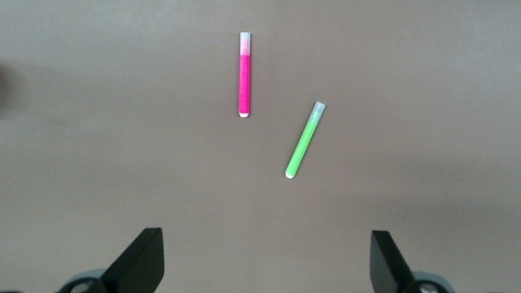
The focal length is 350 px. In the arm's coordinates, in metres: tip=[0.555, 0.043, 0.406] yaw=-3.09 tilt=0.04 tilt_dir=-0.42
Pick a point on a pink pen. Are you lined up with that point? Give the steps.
Pink pen: at (244, 36)
Going straight down, the gripper lands at: (294, 122)
Error right in the picture ≈ -0.076 m
Error up in the picture ≈ 0.139 m
Picture right, in the arm's axes = (cos(yaw), sin(yaw)) = (cos(-3.09), sin(-3.09)) = (-0.999, -0.052)
Picture up, in the arm's axes = (-sin(yaw), cos(yaw)) = (0.052, -0.999)
Move = error right × picture right + error up × picture up = -0.076 × (-0.999, -0.052) + 0.139 × (0.052, -0.999) = (0.083, -0.135) m
Goal = tip + move = (0.555, 0.043) + (0.083, -0.135) = (0.638, -0.092) m
Length of the move = √(0.083² + (-0.135)²) = 0.158 m
Lined up (within 0.02 m)? 0.158 ≥ 0.02, so no
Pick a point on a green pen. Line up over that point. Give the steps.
Green pen: at (313, 120)
Going straight down, the gripper lands at: (294, 122)
Error right in the picture ≈ 0.031 m
Error up in the picture ≈ 0.004 m
Picture right, in the arm's axes = (cos(yaw), sin(yaw)) = (cos(-3.09), sin(-3.09)) = (-0.999, -0.052)
Picture up, in the arm's axes = (-sin(yaw), cos(yaw)) = (0.052, -0.999)
Move = error right × picture right + error up × picture up = 0.031 × (-0.999, -0.052) + 0.004 × (0.052, -0.999) = (-0.031, -0.006) m
Goal = tip + move = (0.555, 0.043) + (-0.031, -0.006) = (0.524, 0.037) m
Length of the move = √((-0.031)² + (-0.006)²) = 0.032 m
Already lined up (within 0.02 m)? 0.032 ≥ 0.02, so no
